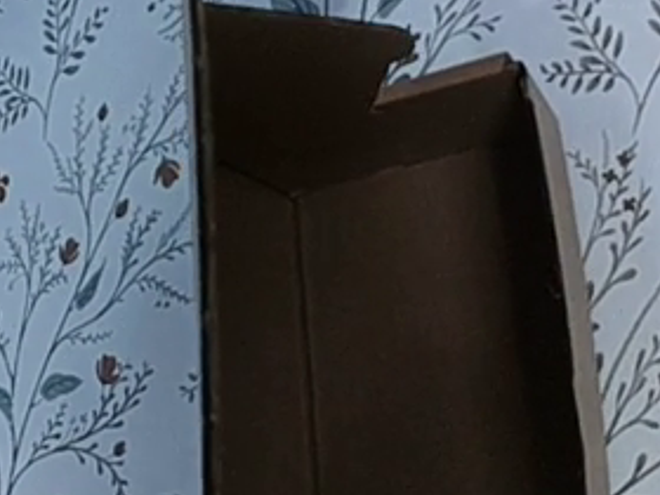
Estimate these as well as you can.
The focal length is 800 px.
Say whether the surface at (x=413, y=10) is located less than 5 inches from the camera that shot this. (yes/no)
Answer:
No
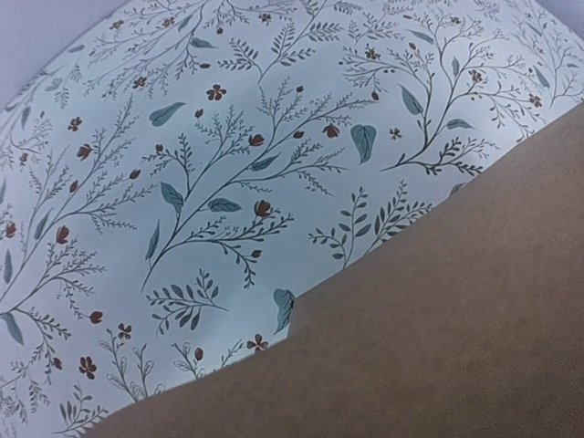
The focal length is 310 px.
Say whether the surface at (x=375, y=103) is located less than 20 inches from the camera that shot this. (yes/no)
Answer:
Yes
